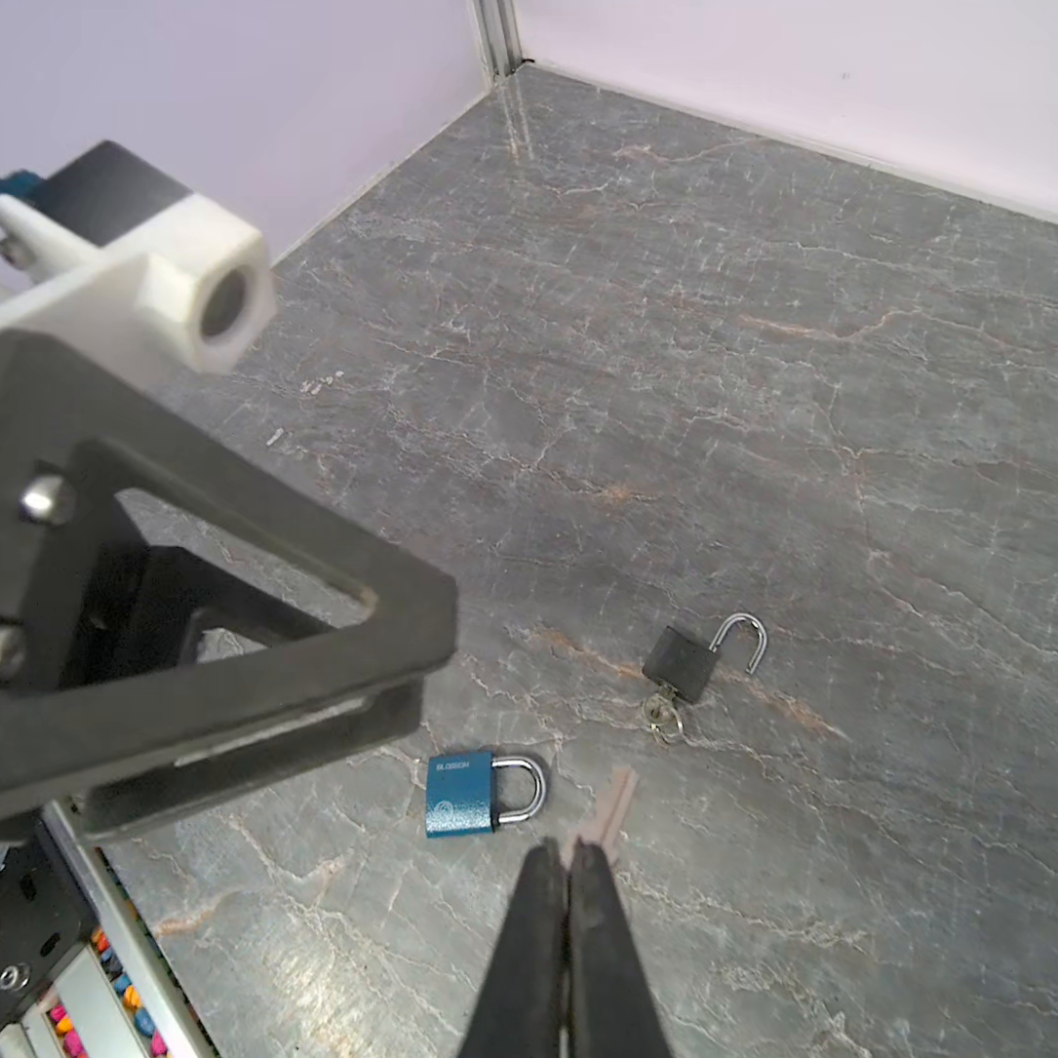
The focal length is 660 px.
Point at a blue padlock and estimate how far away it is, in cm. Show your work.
Location: (461, 777)
Endpoints: (427, 796), (546, 787)
Apparent size = √((546 - 427)² + (796 - 787)²) = 119 px
Real size ≈ 6.2 cm
Distance = focal length · real size / apparent size = 660 · 6.2 / 119 = 34.4 cm
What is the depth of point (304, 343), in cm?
55.7
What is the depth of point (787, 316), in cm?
48.4
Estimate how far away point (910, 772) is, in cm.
32.2
